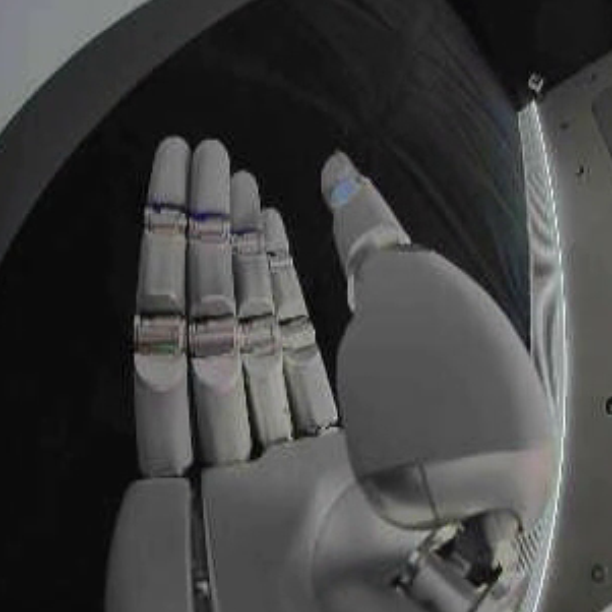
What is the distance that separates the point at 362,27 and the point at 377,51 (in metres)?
0.128

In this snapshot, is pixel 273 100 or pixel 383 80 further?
pixel 383 80

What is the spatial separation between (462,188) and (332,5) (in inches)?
34.93

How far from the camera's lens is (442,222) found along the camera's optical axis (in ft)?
3.041

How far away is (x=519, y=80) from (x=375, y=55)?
2.426m

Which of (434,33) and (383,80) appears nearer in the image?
(383,80)

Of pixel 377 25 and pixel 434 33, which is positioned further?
pixel 434 33

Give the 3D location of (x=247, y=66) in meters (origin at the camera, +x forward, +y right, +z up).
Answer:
(0.641, -0.180, 0.530)

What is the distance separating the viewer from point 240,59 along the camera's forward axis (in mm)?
633

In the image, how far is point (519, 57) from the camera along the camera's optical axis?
1769mm

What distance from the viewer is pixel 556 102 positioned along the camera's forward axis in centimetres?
161.7

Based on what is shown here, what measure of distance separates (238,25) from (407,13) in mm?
1273

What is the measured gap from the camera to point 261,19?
690mm

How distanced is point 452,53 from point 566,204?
1184 millimetres

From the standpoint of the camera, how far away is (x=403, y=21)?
3.814 feet

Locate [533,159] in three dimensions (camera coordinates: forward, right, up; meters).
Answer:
(1.635, 1.894, 0.960)

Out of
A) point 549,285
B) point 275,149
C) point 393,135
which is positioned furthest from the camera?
point 549,285

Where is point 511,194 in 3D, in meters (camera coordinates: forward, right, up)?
(1.359, 1.299, 0.555)

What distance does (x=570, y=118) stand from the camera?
1.407 meters

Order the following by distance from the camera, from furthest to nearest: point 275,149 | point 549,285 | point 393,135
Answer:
1. point 549,285
2. point 393,135
3. point 275,149

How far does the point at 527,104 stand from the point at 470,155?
2043mm

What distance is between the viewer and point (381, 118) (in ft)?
2.854

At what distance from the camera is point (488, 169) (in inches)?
49.36
